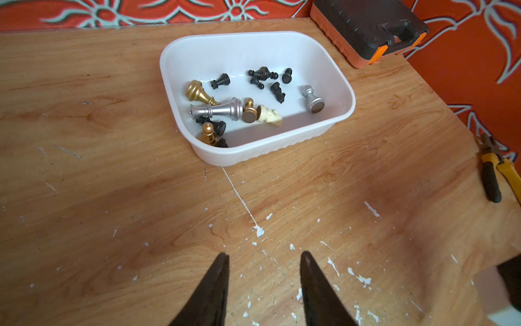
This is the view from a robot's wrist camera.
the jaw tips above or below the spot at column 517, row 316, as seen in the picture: above
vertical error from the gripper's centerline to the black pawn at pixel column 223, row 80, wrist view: up by 0.059 meters
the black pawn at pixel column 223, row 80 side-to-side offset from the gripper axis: left by 0.062 meters
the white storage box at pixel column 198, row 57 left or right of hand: left
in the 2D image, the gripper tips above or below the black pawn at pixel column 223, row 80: below
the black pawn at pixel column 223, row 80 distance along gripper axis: 0.243 meters
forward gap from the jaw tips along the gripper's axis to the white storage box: 0.222 meters
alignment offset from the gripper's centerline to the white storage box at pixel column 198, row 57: left by 0.090 meters and up by 0.090 meters
